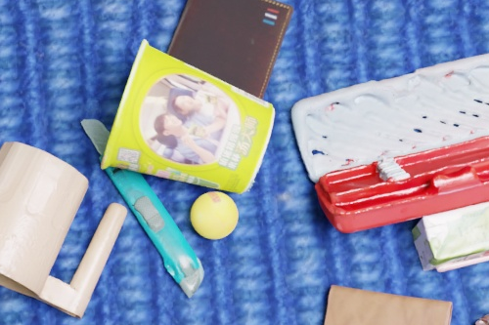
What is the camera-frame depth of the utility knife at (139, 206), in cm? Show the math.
Opposite edges: (90, 118), (197, 290)
True span across the view ~ 17.5 cm
Apparent span = sqrt((197 - 90)**2 + (290 - 118)**2) = 203 px
Focal length ~ 900 px
Depth = focal length * true span / apparent span = 900 * 17.5 / 203 = 77.6 cm
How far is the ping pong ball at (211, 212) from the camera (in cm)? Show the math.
Opposite edges: (189, 215), (239, 215)
True span across the view ~ 4.2 cm
Apparent span = 239 - 189 = 50 px
Depth = focal length * true span / apparent span = 900 * 4.2 / 50 = 75.6 cm
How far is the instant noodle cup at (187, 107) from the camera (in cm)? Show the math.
Opposite edges: (120, 101), (266, 150)
True span across the view ~ 12.8 cm
Apparent span = sqrt((266 - 120)**2 + (150 - 101)**2) = 154 px
Depth = focal length * true span / apparent span = 900 * 12.8 / 154 = 74.8 cm
